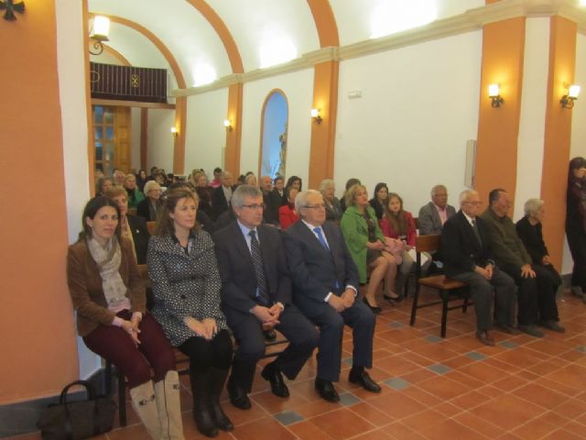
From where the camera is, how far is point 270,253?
11.7ft

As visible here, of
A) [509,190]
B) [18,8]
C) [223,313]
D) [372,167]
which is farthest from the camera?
[372,167]

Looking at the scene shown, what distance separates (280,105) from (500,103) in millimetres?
5611

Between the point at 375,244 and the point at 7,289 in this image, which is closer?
the point at 7,289

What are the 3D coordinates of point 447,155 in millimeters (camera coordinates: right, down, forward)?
(2260, -945, 7461)

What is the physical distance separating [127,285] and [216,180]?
25.6ft

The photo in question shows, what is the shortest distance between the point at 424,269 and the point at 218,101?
9.03m

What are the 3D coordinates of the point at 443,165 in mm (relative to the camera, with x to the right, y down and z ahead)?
(2226, -805, 7527)

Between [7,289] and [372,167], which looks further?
[372,167]

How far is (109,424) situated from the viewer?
295cm

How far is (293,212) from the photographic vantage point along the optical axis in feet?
20.2

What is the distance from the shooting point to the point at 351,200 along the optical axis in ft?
18.2

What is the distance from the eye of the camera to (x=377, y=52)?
855 centimetres

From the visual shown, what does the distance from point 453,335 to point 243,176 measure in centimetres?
622

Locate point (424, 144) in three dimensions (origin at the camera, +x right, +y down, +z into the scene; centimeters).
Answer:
(202, -116, 782)

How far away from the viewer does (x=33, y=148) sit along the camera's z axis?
9.51ft

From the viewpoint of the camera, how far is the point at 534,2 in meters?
6.24

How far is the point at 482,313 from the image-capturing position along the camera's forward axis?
15.8 feet

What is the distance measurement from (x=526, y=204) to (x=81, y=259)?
4.74 m

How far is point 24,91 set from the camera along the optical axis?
9.37ft

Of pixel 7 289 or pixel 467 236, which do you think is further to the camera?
pixel 467 236

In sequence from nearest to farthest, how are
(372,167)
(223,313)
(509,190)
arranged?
(223,313) → (509,190) → (372,167)

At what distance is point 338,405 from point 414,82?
5845mm
